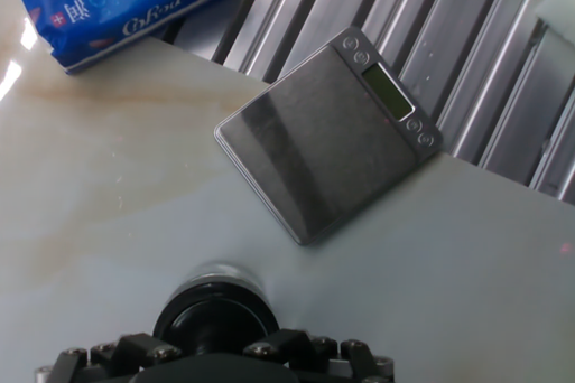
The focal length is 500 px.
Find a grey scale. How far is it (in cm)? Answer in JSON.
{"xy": [331, 128], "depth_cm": 35.0}
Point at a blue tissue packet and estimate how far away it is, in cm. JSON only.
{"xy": [112, 26], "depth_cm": 33.4}
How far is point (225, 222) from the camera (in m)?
0.363
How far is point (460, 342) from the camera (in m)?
0.355
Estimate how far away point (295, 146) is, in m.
0.350
